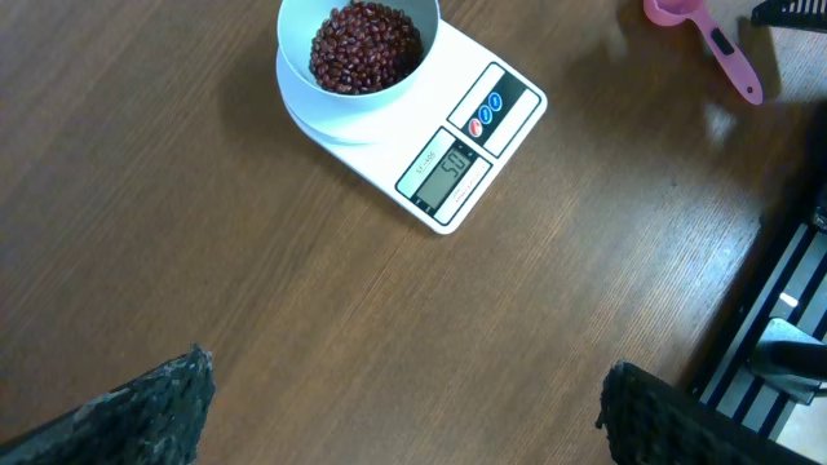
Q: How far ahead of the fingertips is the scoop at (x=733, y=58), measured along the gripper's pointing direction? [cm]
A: 31.2 centimeters.
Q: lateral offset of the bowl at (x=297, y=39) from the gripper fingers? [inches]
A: 3.6 inches left.
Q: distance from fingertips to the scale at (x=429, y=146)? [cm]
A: 28.0 centimeters.
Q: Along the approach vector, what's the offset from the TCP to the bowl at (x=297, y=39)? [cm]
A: 29.1 centimeters.
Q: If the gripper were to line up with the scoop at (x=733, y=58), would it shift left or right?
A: Right.
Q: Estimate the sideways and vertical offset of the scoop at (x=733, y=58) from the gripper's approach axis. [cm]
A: 27.1 centimeters right / 5.0 centimeters up.
